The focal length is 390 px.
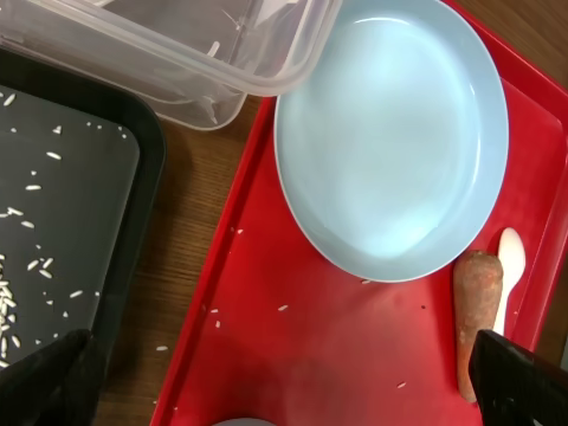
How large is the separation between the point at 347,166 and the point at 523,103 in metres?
0.178

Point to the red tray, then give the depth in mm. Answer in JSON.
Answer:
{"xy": [321, 343], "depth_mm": 260}

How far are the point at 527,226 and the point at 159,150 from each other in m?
0.310

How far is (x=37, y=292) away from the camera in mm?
194

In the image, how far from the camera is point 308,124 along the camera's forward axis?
23.9 centimetres

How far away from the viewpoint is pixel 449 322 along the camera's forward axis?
303 mm

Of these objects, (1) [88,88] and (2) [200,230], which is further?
(2) [200,230]

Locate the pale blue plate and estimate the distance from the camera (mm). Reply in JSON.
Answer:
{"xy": [393, 130], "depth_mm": 265}

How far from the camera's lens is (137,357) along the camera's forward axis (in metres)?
0.218

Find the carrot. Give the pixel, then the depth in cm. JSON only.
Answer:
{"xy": [476, 320], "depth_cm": 28.0}

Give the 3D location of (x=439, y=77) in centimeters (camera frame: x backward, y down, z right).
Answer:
(-27.5, -9.8, 11.2)

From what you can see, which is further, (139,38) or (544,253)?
(544,253)

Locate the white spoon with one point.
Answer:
(510,266)

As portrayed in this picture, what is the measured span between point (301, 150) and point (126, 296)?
0.129 m

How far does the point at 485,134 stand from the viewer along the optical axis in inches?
11.16

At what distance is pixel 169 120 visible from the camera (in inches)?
8.37

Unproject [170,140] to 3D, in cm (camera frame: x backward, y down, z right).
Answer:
(-21.4, -4.0, -6.3)

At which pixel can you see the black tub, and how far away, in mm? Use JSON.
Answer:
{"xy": [51, 154], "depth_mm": 191}

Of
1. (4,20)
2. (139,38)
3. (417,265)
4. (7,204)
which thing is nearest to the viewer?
(139,38)

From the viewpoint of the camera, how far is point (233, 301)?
23.4cm

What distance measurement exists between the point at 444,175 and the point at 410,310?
104mm

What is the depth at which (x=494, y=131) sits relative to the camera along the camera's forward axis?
0.924ft

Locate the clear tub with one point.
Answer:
(204,59)
